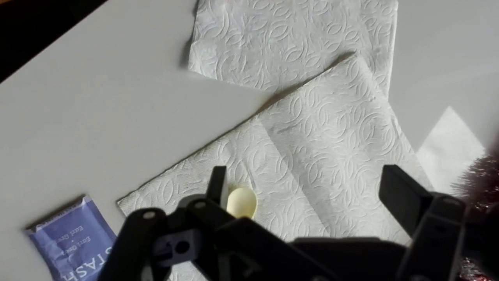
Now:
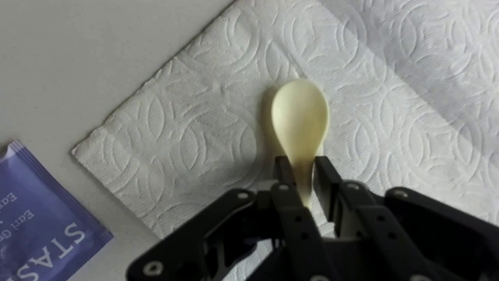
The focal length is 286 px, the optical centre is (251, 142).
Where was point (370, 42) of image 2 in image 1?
[293, 171]
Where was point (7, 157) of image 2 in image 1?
[82, 204]
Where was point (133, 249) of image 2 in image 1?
hidden
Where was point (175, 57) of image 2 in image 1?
[186, 159]
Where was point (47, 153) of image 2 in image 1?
[102, 202]
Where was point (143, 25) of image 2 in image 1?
[173, 137]
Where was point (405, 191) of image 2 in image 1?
on the gripper
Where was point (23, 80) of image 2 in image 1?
[97, 157]
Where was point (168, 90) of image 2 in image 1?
[178, 178]
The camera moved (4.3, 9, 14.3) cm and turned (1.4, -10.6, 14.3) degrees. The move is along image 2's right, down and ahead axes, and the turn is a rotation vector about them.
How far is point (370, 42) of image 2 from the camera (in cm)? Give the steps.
In image 1: (293, 171)
Lens distortion: small
Without the rotation = (293, 171) rotated by (-1.4, 10.6, -14.3) degrees = (356, 161)
Parallax in y = 161 - 42 = 119 px
Pixels from centre = 161 - 142 = 19 px
Depth = (focal length · move down - pixels from centre · move ahead) / parallax = (286 · 9 - 19 · 14.3) / 119 = (2574 - 271.7) / 119 = 2302.3 / 119 = 19.3 cm
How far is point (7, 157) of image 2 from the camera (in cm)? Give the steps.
In image 1: (82, 204)
Lens distortion: small
Without the rotation = (82, 204) rotated by (-1.4, 10.6, -14.3) degrees = (165, 237)
Parallax in x = 165 - 7 = 158 px
Pixels from centre = 165 - 251 = -86 px
Depth = (focal length · move right - pixels from centre · move ahead) / parallax = (286 · 4.3 - (-86) · 14.3) / 158 = (1229.8 - (-1229.8)) / 158 = 2459.6 / 158 = 15.6 cm
